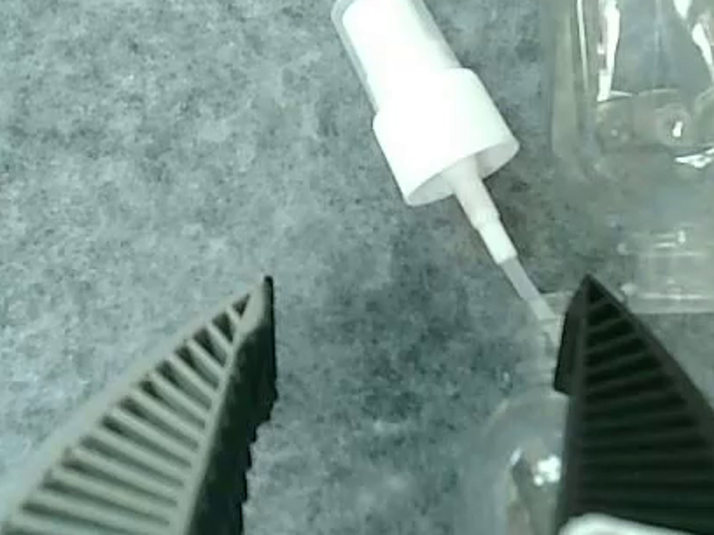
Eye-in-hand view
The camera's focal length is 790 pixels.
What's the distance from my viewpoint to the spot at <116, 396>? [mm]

103

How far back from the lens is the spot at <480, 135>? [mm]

136

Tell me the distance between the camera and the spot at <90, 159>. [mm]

160

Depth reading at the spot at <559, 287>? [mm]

152

